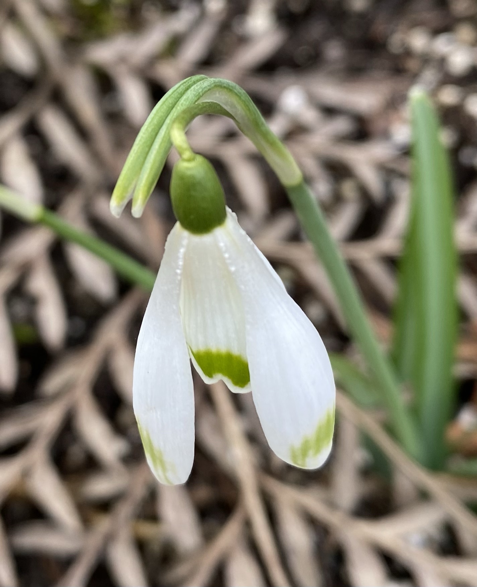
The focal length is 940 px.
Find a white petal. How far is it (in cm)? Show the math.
Pixel: (166, 373)
Opposite edges: (166, 482), (176, 225)
Size in pixels = sqrt((176 - 166)^2 + (482 - 225)^2) = 257 px
True size: about 2.3 cm
Distance from the camera = focal length * true size / size in pixels = 940 * 2.3 / 257 = 8.4 cm
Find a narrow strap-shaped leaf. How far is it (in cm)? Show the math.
Pixel: (428, 283)
Opposite edges: (422, 93), (431, 465)
Size in pixels = sqrt((431 - 422)^2 + (465 - 93)^2) = 372 px
True size: about 5.5 cm
Distance from the camera = focal length * true size / size in pixels = 940 * 5.5 / 372 = 13.9 cm
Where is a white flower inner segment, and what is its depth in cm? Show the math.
Pixel: (213, 315)
Opposite edges: (197, 235), (231, 390)
Size in pixels = sqrt((231 - 197)^2 + (390 - 235)^2) = 159 px
True size: about 1.5 cm
Distance from the camera = focal length * true size / size in pixels = 940 * 1.5 / 159 = 8.9 cm
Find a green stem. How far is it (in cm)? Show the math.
Pixel: (354, 313)
Opposite edges: (297, 186), (417, 456)
Size in pixels = sqrt((417 - 297)^2 + (456 - 186)^2) = 295 px
True size: about 3.6 cm
Distance from the camera = focal length * true size / size in pixels = 940 * 3.6 / 295 = 11.5 cm
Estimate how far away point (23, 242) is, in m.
0.178
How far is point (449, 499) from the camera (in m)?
0.137
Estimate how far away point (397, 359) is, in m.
0.159
